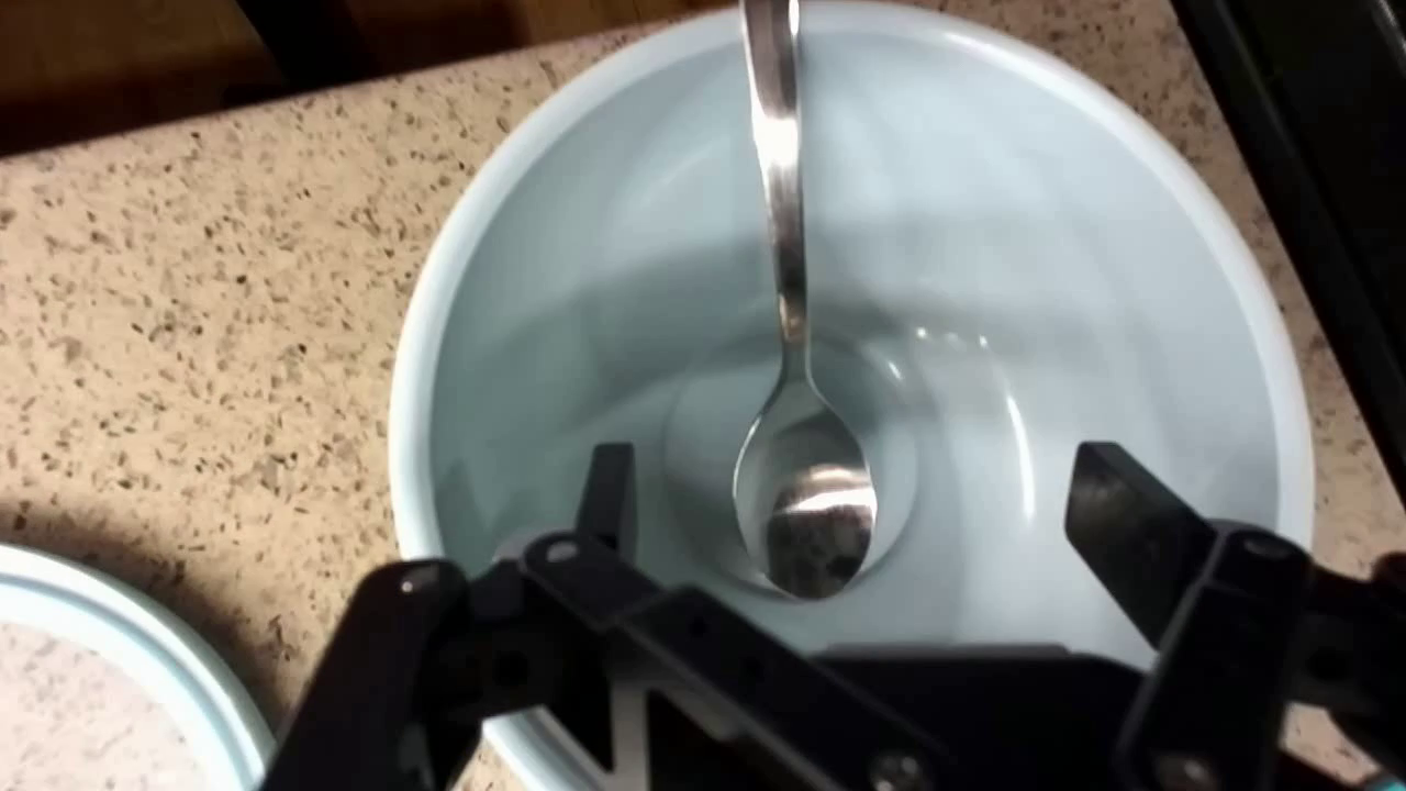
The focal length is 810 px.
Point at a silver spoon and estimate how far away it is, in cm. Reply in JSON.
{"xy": [803, 487], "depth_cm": 20.7}
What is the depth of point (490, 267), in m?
0.166
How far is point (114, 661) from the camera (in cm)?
20.7
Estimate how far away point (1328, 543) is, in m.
0.257
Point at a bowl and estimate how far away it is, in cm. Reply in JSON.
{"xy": [1047, 316], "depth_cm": 20.4}
